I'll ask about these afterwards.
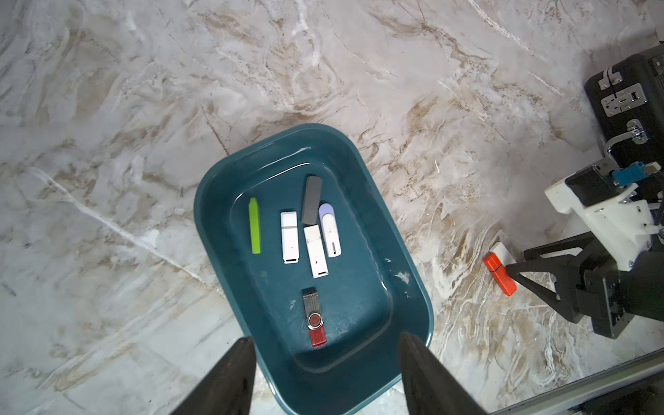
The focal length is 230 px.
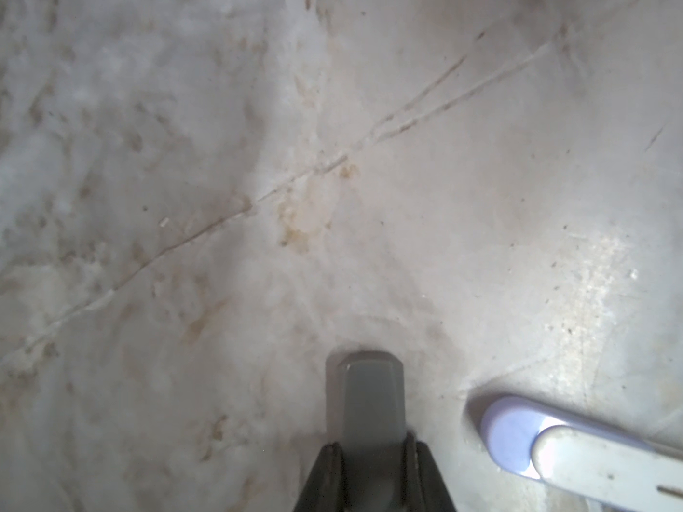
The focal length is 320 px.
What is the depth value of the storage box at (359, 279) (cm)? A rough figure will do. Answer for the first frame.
28 centimetres
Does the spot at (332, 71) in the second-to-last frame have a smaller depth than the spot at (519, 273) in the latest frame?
no
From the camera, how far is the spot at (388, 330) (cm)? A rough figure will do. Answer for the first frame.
27 centimetres
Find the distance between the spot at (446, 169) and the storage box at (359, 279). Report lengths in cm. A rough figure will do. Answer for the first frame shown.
18 centimetres
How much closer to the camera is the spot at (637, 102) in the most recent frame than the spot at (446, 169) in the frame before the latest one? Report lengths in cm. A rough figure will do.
24 centimetres
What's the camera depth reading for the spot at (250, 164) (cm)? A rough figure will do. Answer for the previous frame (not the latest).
24 centimetres
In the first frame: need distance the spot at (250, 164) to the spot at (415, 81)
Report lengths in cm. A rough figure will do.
25 centimetres
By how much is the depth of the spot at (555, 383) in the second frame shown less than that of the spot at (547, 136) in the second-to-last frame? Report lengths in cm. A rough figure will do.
27 centimetres
